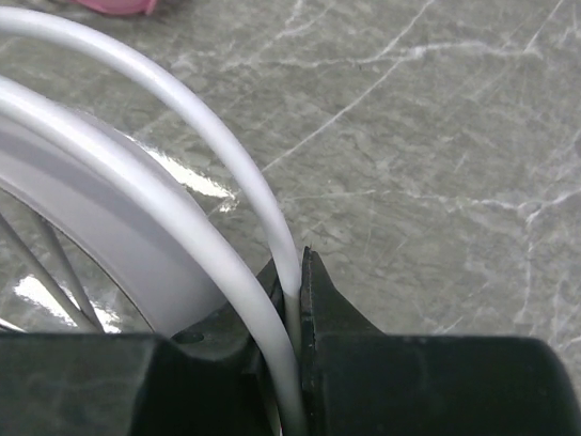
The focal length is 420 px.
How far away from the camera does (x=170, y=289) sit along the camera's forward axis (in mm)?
106

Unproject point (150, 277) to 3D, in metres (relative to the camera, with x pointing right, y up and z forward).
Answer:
(-0.033, -0.014, 0.102)

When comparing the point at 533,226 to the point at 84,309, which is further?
the point at 533,226

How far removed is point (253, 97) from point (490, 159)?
10.22 inches

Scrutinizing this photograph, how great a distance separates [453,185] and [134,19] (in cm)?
37.2

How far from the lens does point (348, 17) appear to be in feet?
1.49

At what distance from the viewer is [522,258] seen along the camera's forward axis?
0.42 metres

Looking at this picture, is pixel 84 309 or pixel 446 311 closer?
pixel 84 309

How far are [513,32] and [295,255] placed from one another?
49.2 centimetres

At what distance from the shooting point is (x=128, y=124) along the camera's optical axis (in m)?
0.41

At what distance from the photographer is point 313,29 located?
1.467ft

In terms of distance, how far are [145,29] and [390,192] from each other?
0.30 m

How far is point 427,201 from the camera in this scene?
16.72 inches

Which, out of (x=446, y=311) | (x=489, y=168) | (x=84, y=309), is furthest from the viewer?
(x=489, y=168)

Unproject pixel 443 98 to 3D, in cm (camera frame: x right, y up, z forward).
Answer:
(16.7, 13.0, 44.6)

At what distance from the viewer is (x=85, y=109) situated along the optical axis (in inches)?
16.23

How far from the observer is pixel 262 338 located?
7.5 cm

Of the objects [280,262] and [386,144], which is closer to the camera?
[280,262]

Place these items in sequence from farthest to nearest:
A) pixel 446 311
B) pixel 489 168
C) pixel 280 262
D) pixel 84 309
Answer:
1. pixel 489 168
2. pixel 446 311
3. pixel 84 309
4. pixel 280 262

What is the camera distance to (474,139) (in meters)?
0.44

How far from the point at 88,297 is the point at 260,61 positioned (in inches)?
11.12

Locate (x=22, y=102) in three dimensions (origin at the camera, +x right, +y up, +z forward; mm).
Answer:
(-47, 20, 74)

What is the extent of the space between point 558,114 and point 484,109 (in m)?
0.09
